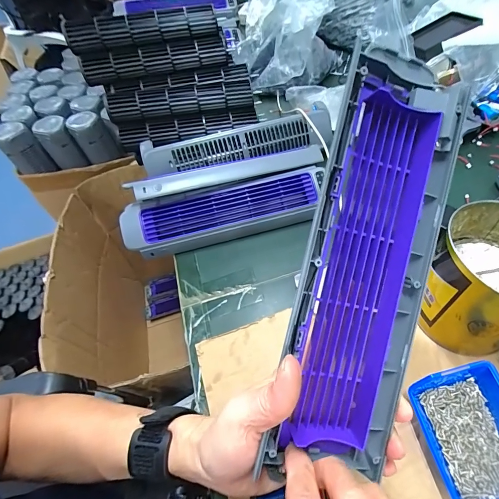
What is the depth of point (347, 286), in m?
0.180
